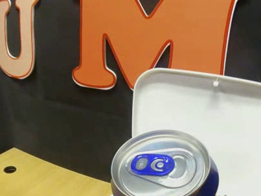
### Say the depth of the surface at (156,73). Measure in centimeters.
Approx. 21.9 centimeters

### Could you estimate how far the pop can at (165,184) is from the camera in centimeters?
Approx. 9.0 centimeters

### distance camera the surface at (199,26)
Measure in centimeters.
Approx. 31.7 centimeters

